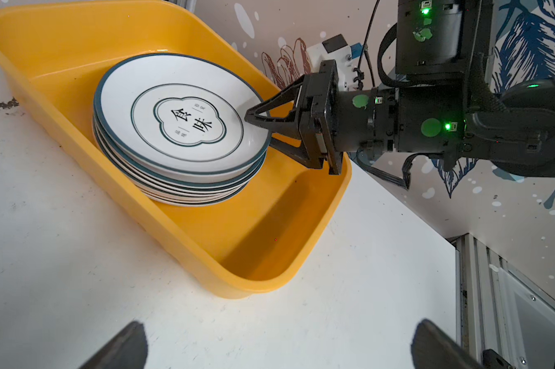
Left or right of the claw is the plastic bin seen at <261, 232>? left
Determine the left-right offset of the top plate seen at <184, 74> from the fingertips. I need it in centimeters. left by 11.4 centimeters
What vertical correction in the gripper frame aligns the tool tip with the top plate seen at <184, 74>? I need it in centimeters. up by 3.6 centimeters
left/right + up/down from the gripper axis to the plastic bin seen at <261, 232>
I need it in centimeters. left by 1.6 centimeters and down by 11.6 centimeters
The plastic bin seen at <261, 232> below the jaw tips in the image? no
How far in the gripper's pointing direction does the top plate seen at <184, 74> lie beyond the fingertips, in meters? 0.305 meters
